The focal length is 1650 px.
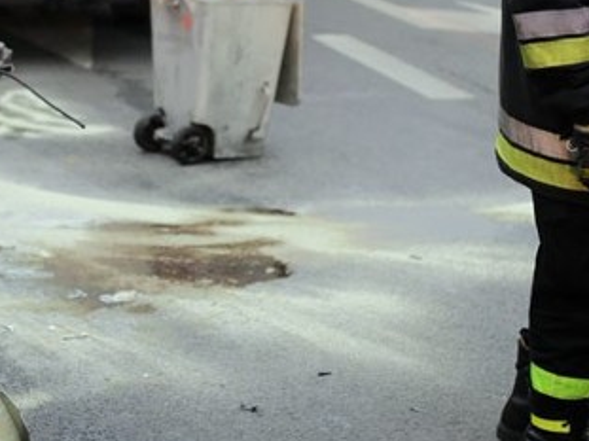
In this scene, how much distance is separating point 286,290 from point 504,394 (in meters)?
1.15

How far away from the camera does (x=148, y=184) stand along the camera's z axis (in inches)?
292

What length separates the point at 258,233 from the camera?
6636 mm

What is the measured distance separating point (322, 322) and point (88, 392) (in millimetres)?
1003

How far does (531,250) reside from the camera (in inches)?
256

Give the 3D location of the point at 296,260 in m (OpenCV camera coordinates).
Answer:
(0.01, 0.15, 6.26)

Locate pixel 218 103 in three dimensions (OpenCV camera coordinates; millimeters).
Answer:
(-358, -555, 7761)

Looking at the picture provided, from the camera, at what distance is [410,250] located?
255 inches

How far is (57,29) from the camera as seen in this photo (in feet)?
39.1

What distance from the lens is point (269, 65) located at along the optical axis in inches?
306

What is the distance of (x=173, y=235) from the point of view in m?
6.53

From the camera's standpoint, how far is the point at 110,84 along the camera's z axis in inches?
390

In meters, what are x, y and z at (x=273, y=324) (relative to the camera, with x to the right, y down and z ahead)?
(-0.07, 0.34, 5.47)

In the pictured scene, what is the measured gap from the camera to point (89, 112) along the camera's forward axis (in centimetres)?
901
